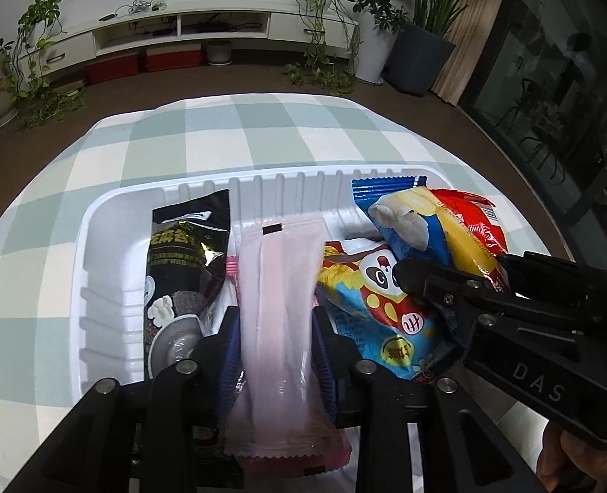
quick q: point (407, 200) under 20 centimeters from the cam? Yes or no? yes
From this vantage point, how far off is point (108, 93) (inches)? about 46.6 inches
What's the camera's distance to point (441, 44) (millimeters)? about 1492 millimeters
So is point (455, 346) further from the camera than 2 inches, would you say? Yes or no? yes
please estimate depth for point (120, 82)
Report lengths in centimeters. about 126.8 centimeters
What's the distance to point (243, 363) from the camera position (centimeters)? about 9.4 centimeters
